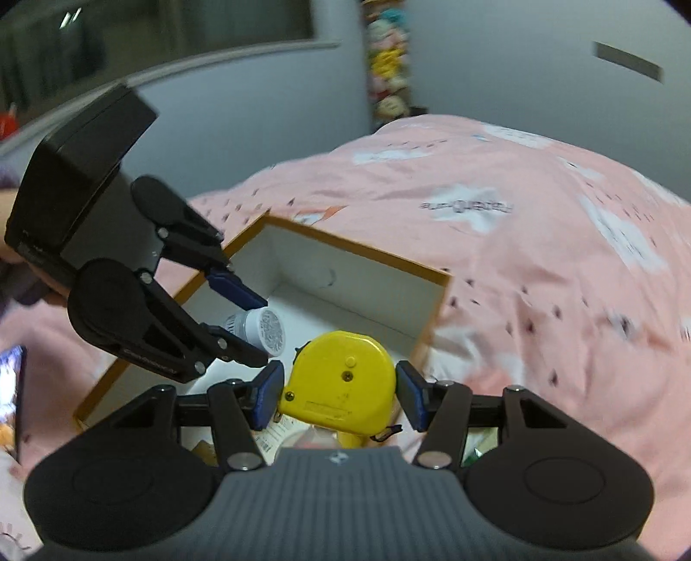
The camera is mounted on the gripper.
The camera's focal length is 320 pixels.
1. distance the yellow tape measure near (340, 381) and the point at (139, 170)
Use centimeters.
Roughly 133.1 centimeters
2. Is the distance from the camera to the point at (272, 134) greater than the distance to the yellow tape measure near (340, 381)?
Yes
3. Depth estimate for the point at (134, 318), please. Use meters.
Roughly 0.141 meters
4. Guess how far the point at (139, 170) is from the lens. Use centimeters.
Roughly 105.4 centimeters
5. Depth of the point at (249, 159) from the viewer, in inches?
Roughly 57.8 inches
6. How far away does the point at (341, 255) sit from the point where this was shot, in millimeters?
Roughly 327 millimeters
